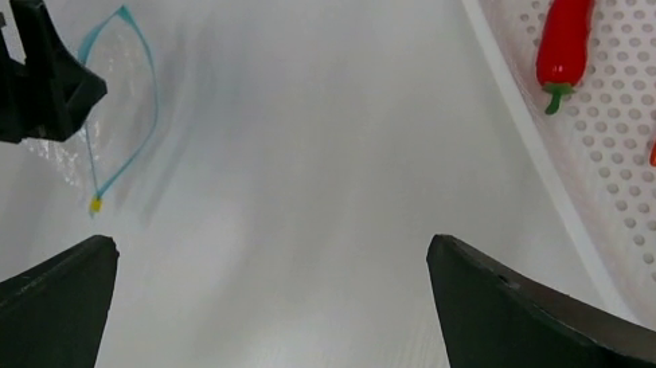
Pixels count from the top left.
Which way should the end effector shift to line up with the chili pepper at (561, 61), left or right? Right.
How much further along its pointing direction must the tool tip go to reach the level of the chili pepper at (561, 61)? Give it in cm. 20.1 centimetres.
